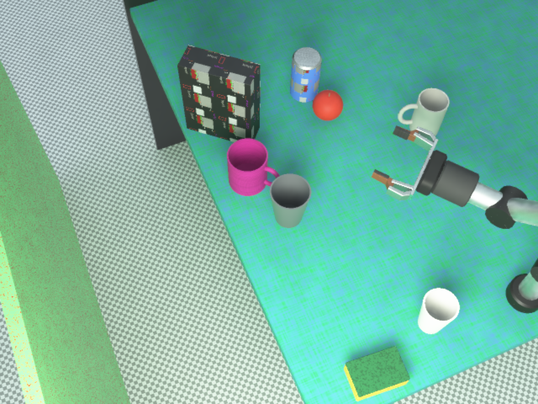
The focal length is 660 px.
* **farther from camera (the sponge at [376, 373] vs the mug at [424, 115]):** the mug
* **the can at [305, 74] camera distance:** 4.8ft
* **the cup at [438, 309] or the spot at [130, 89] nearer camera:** the cup at [438, 309]
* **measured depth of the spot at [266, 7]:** 5.6ft
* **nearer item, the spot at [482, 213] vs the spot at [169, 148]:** the spot at [482, 213]
